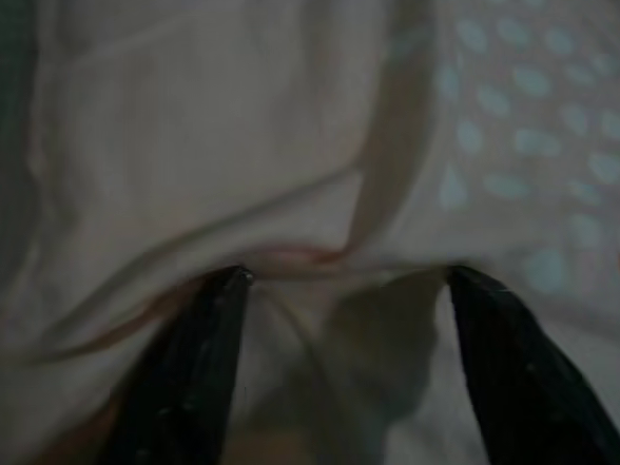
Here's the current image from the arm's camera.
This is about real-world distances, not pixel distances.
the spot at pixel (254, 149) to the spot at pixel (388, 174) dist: 3 cm
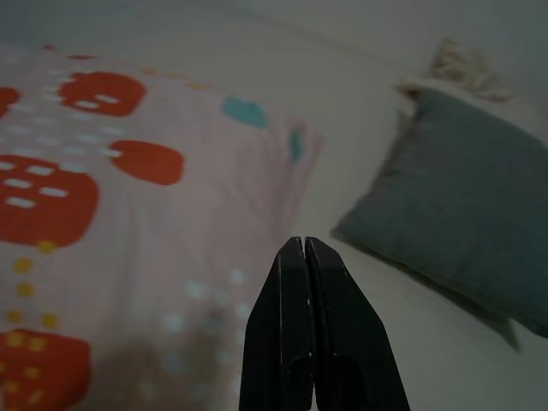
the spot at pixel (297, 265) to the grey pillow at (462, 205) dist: 42 cm
